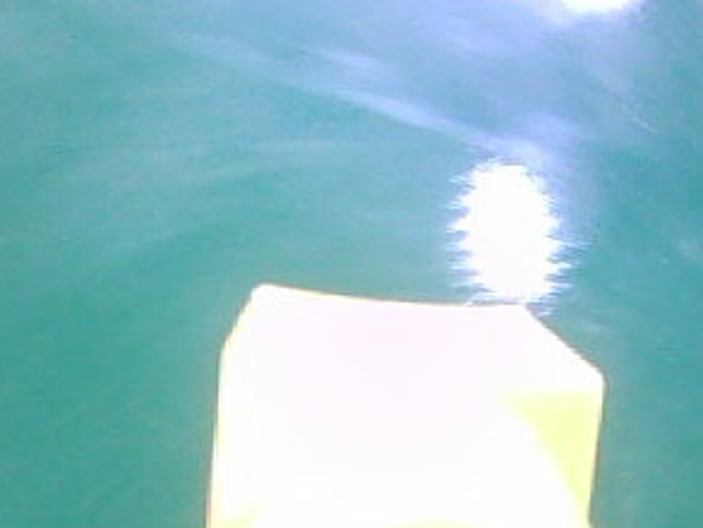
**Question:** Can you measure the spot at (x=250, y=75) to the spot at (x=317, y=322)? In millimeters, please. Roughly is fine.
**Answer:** 207 mm

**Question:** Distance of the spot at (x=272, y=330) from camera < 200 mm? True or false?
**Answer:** True

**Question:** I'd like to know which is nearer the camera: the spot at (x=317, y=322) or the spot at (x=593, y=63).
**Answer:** The spot at (x=317, y=322)

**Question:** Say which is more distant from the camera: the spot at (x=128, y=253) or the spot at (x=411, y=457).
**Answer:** The spot at (x=128, y=253)

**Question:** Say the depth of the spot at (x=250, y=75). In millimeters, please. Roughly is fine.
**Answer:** 310 mm

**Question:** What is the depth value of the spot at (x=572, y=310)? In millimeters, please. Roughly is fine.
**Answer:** 296 mm

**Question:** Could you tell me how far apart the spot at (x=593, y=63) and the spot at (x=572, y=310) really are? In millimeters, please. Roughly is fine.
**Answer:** 66 mm

